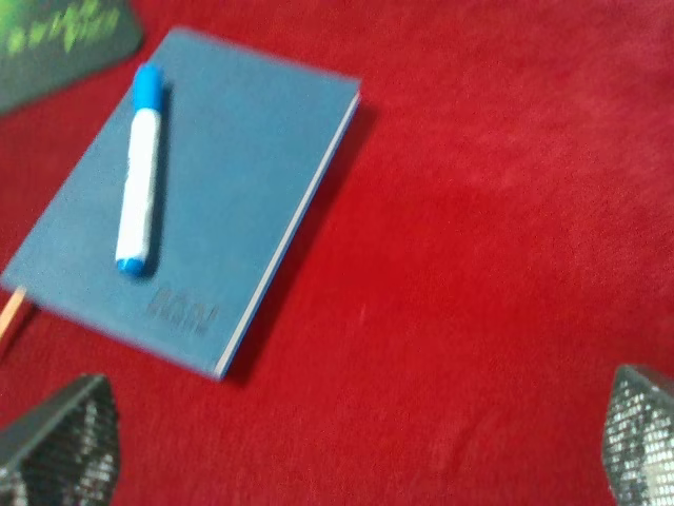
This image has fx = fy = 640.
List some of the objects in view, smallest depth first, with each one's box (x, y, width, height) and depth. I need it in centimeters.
- white and blue marker: [116, 64, 46, 213], 38.7 cm
- blue notebook: [1, 28, 358, 350], 42.9 cm
- dark green mouse pad: [0, 0, 142, 114], 49.5 cm

